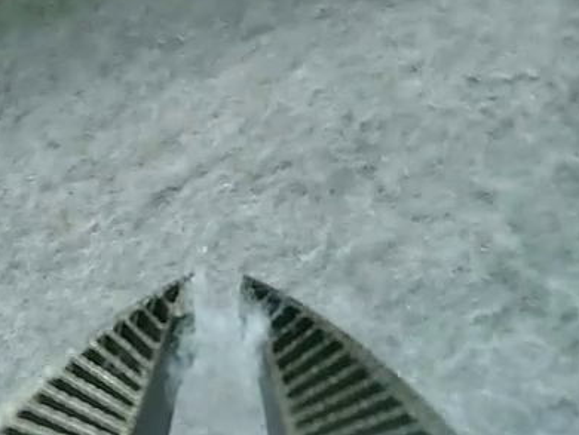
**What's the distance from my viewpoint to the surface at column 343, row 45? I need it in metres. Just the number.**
0.302

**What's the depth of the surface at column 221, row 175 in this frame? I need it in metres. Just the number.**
0.277

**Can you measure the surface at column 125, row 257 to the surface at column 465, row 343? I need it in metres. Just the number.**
0.130

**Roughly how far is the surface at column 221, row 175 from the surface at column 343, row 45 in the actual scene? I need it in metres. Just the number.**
0.084

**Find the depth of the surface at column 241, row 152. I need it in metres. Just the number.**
0.281

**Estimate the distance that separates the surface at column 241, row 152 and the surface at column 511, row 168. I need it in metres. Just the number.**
0.106

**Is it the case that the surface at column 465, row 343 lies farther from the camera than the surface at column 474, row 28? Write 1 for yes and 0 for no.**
0

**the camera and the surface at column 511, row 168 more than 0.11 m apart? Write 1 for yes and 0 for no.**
1

